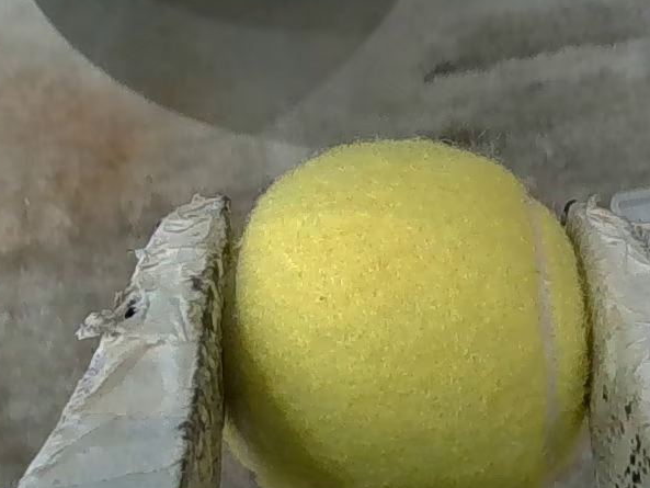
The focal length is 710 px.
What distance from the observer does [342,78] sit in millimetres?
842

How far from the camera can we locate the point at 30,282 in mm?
780

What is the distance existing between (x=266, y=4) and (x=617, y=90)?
43.4 centimetres

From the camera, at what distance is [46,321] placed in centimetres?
76.0

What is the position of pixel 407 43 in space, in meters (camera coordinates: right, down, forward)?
(0.098, -0.239, 0.851)

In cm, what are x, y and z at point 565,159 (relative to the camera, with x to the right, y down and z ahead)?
(26.2, -9.1, 76.6)

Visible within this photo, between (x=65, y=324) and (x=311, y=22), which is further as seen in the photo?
(x=311, y=22)

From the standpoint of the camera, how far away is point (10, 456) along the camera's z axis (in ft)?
2.317

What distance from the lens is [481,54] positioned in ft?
2.732

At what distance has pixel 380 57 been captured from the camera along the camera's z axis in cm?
84.8

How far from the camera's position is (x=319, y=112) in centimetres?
82.4

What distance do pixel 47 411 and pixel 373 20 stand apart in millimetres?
581

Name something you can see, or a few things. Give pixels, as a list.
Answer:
- tennis balls (401, 339)

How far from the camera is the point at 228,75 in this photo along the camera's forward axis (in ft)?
2.816

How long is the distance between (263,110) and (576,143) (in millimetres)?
356

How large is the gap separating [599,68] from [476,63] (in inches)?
5.48

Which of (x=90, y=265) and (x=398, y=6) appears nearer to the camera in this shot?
(x=90, y=265)
